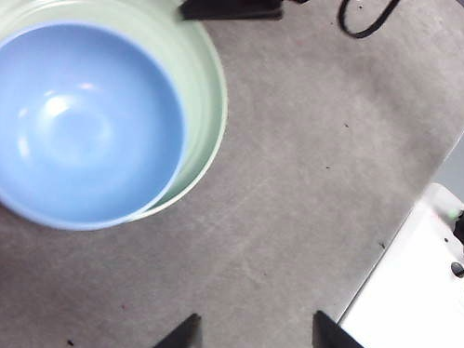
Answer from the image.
Lateral offset, tool tip to the green plate at (180, 44)? Give it in mm. A rough figure will do.
left: 78
What is the distance that the fingertips are from the blue bowl at (72, 127)? Give it in mm. A rough figure will do.
275
Camera-to-green plate at (180, 44) range? Give it in mm. A rough figure will do.
416
State the up/down offset of the green plate at (180, 44) from the gripper's pointing line in the gripper's frame. Give it in mm. A rough figure will do.
up: 91
